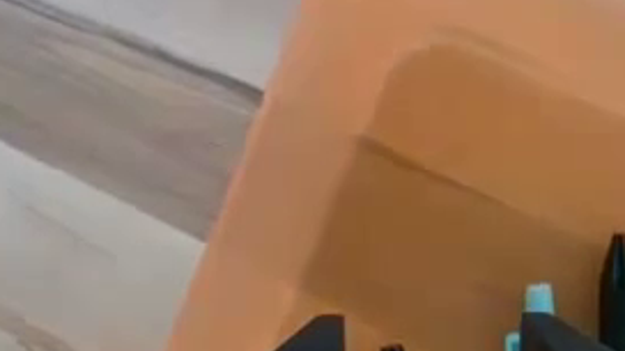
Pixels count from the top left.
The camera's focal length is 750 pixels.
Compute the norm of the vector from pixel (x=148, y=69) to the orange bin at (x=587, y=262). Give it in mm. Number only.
127
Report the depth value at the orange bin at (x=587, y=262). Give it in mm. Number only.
185
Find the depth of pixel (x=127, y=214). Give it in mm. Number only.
210
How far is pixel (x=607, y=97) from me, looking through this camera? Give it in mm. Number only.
183
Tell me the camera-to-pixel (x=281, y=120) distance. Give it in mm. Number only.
200
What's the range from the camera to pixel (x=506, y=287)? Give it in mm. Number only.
189
